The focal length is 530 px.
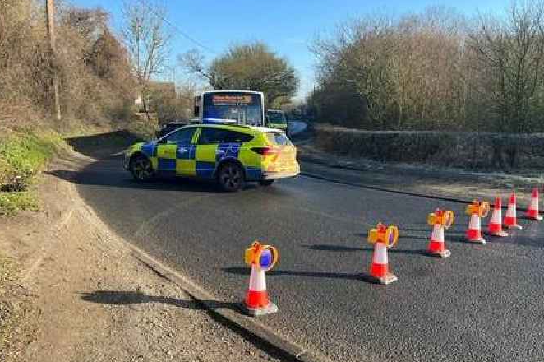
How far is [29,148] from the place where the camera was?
1478 centimetres

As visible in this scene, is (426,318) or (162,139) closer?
(426,318)

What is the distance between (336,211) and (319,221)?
46.6 inches

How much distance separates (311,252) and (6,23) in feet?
50.7

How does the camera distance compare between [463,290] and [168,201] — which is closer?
[463,290]

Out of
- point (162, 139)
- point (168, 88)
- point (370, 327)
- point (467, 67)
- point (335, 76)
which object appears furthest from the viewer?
point (168, 88)

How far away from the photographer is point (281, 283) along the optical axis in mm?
5664

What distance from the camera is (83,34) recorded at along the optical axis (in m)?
38.3

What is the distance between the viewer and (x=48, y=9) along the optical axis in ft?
71.8

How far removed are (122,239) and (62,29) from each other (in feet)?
83.3

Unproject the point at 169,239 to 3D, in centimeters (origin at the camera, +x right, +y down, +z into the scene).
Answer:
(-147, 83, 755)

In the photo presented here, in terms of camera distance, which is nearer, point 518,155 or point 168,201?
point 168,201

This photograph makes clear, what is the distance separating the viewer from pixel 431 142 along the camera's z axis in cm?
1787

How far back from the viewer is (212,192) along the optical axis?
1214 centimetres

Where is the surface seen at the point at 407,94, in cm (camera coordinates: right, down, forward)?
(601, -386, 2353)

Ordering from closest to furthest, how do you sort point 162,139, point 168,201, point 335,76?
point 168,201 → point 162,139 → point 335,76

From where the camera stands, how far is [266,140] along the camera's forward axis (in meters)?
12.1

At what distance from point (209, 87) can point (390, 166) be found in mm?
41013

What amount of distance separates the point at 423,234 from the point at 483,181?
733 centimetres

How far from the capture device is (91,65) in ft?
127

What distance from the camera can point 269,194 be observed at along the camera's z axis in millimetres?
12190

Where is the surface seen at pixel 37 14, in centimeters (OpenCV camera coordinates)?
(-1036, -735, 2316)

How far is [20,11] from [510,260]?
60.9 ft
